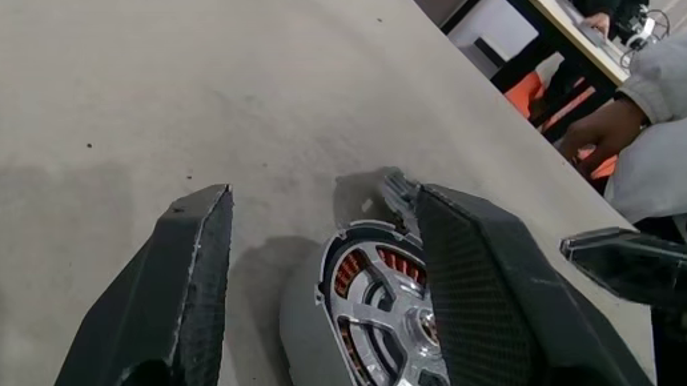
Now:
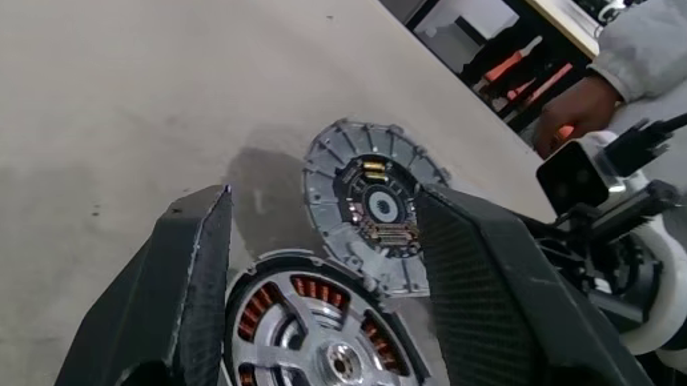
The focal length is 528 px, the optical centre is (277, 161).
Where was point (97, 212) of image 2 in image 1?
[190, 175]
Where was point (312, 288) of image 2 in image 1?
[393, 260]
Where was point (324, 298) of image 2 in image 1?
[404, 271]
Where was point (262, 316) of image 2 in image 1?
[352, 279]
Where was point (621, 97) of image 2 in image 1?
[647, 119]
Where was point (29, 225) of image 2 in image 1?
[132, 181]
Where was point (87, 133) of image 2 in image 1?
[175, 103]
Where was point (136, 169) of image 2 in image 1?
[220, 141]
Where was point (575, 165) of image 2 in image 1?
moved
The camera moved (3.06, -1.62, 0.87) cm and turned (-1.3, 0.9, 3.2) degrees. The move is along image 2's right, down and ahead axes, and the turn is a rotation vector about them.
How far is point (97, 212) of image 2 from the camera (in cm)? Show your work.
Match in image 1: (190, 175)
Lens distortion: small
With the camera's turn undone = (190, 175) rotated by (1.3, -0.9, -3.2) degrees = (182, 168)
Disparity in x = 182 - 97 = 85 px
Pixels from centre = 182 - 277 = -95 px
Depth = (focal length * move right - pixels from centre * move ahead) / disparity = (528 * 3.06 - (-95) * 0.87) / 85 = (1615.68 - (-82.65)) / 85 = 1698.33 / 85 = 20.0 cm
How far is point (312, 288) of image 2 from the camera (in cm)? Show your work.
Match in image 1: (393, 260)
Lens distortion: small
With the camera's turn undone = (393, 260) rotated by (1.3, -0.9, -3.2) degrees = (389, 241)
Disparity in x = 389 - 312 = 77 px
Pixels from centre = 389 - 277 = 112 px
Depth = (focal length * move right - pixels from centre * move ahead) / disparity = (528 * 3.06 - 112 * 0.87) / 77 = (1615.68 - 97.44) / 77 = 1518.24 / 77 = 19.7 cm
